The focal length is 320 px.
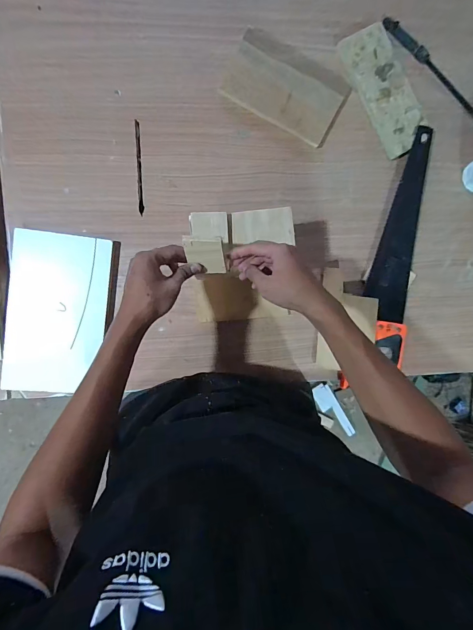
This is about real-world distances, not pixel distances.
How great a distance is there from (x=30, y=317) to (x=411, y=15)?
91.4 centimetres

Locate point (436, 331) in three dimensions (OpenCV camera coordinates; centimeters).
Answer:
(42.5, 3.4, 68.8)

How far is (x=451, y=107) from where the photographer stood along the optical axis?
0.633 meters

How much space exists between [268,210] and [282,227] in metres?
0.034

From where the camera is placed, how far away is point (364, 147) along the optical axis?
63.6cm

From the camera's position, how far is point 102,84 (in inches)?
23.09

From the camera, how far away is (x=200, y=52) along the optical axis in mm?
585

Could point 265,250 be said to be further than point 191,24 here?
No

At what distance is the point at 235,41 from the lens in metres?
0.591

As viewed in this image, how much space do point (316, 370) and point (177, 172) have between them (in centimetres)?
47.3

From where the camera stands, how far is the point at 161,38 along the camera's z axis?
0.576m

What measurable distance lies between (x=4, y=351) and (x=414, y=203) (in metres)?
0.821

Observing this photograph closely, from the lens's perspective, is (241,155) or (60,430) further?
(241,155)

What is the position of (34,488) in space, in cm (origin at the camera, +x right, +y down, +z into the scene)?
(-19.5, 16.7, 31.2)

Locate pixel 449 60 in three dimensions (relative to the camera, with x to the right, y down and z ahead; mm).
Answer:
(414, -495, 630)

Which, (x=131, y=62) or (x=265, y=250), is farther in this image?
(x=131, y=62)

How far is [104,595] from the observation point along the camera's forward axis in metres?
0.163

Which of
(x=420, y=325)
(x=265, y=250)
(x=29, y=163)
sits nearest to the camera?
(x=265, y=250)

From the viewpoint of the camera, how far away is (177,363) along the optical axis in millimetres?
633

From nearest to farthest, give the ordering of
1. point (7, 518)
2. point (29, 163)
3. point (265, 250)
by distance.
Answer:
point (7, 518) < point (265, 250) < point (29, 163)

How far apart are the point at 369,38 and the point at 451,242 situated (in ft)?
1.378

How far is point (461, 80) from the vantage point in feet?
2.074

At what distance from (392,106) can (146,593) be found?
0.794 metres
